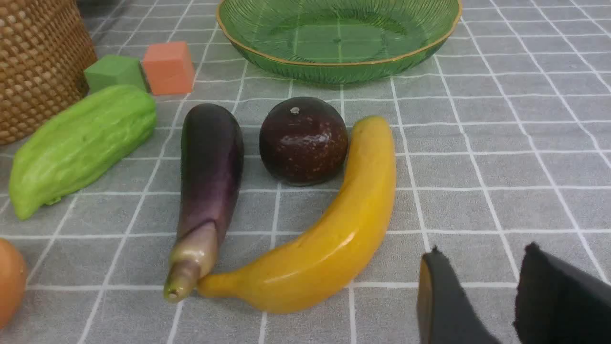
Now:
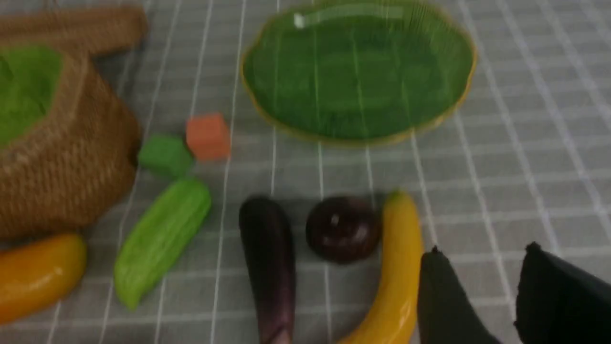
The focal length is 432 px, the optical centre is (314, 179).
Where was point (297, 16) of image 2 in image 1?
out of view
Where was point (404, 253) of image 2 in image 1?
[371, 156]
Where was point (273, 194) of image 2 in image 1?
hidden
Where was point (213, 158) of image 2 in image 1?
[170, 92]
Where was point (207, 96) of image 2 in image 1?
hidden
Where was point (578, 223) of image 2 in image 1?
[577, 161]
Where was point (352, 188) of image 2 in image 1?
hidden
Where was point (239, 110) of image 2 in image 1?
[209, 59]
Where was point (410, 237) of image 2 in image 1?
[380, 145]
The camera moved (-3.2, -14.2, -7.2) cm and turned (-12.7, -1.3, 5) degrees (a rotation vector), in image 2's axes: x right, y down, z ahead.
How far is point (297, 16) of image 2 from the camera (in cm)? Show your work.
Match in image 1: out of view, so can't triangulate
Estimated depth ≈ 53.4 cm
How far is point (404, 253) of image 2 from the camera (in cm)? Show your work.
Match in image 1: (371, 156)
Lens distortion: small
Corrected for the turn = (371, 156) rotated by (12.7, 1.3, -5) degrees = (377, 51)
Parallax in y = 51 - 253 = -202 px
Pixels from centre = 51 - 179 = -128 px
Depth = (focal length × move down - pixels from centre × move ahead) / parallax = (432 × (-14.2) - (-128) × (-7.2)) / (-202) = (-6134.4 - 921.6) / (-202) = -7056 / (-202) = 34.9 cm
